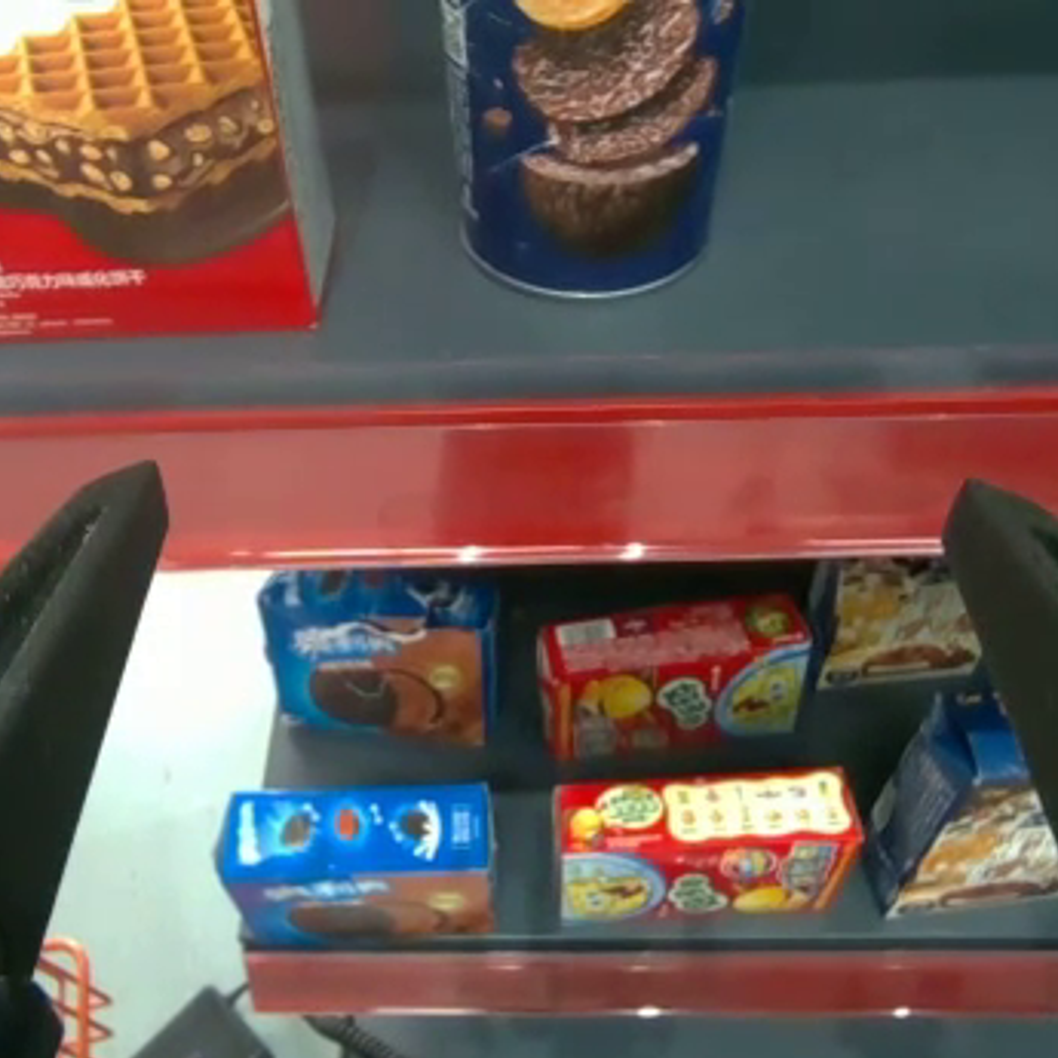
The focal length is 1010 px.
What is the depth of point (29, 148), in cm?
22.1
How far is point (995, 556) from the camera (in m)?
0.114
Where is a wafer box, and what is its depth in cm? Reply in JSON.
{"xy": [93, 154], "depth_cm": 22.2}
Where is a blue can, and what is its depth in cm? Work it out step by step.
Pixel: (602, 139)
Edge pixels: (461, 148), (719, 148)
Span in the image = 719 - 461 = 258 px
Actual span ≈ 6.1 cm
Distance from the camera = focal length * actual span / span in the image = 1010 * 6.1 / 258 = 23.9 cm
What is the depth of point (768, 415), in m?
0.235
